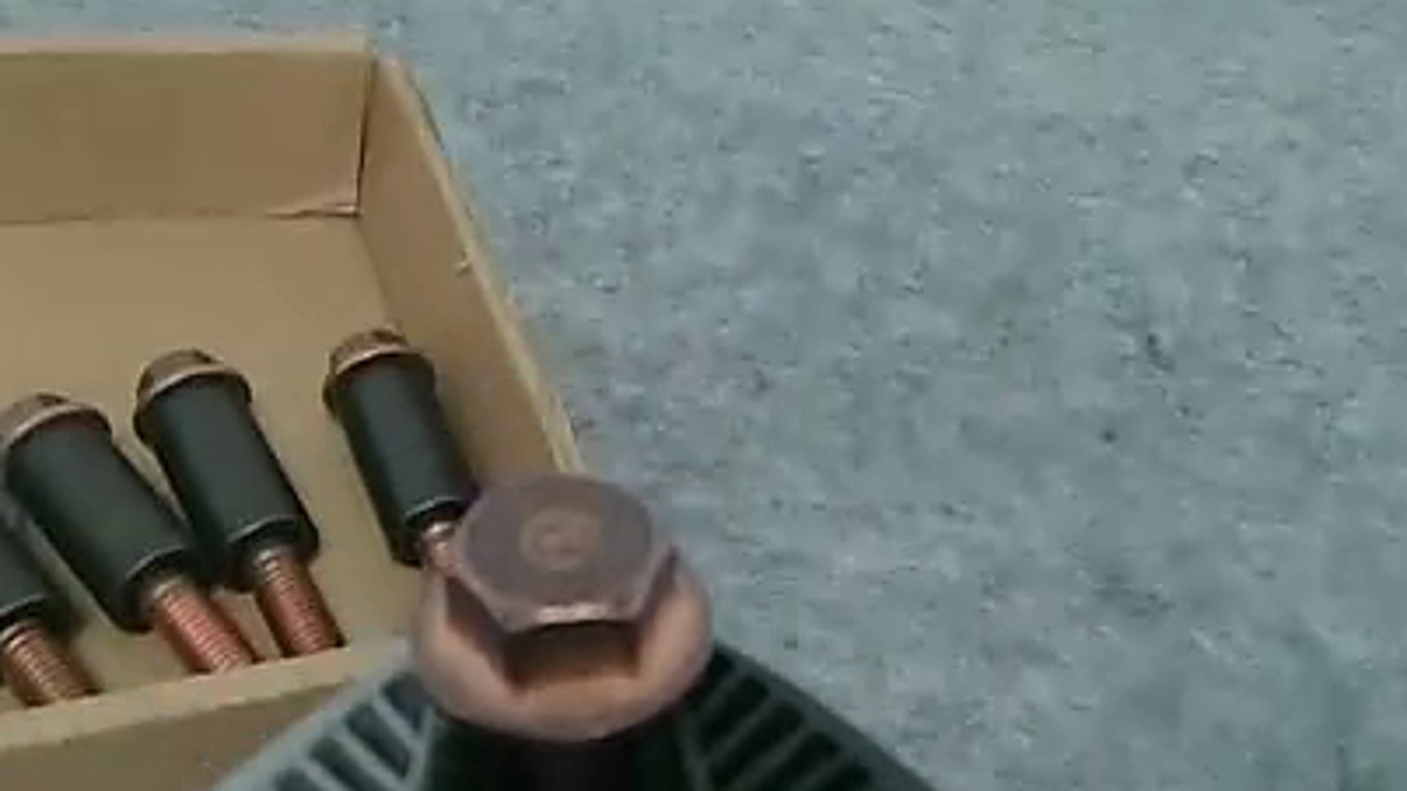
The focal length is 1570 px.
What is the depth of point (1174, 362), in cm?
40.3
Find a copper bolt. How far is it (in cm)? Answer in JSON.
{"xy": [565, 600], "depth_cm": 11.5}
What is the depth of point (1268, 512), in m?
0.374
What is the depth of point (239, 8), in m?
0.435
